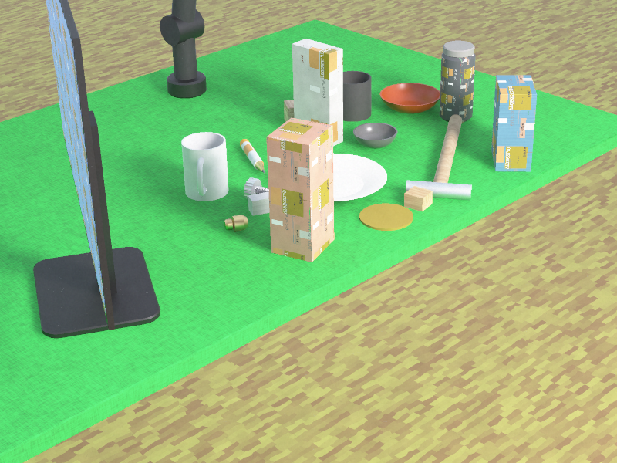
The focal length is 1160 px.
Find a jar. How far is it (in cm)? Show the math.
Pixel: (457, 80)
Edges: (455, 113), (459, 41)
Size in pixels = sqrt((459 - 455)^2 + (113 - 41)^2) = 72 px
Real size: about 13.9 cm
Depth = focal length * real size / size in pixels = 1160 * 13.9 / 72 = 223.9 cm
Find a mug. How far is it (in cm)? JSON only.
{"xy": [356, 96], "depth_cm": 225.7}
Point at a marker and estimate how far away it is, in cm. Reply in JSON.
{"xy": [252, 155], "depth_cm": 211.4}
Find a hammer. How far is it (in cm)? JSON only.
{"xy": [445, 168], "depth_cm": 203.2}
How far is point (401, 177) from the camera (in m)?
2.059
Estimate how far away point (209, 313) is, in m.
1.681
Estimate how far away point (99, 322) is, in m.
1.649
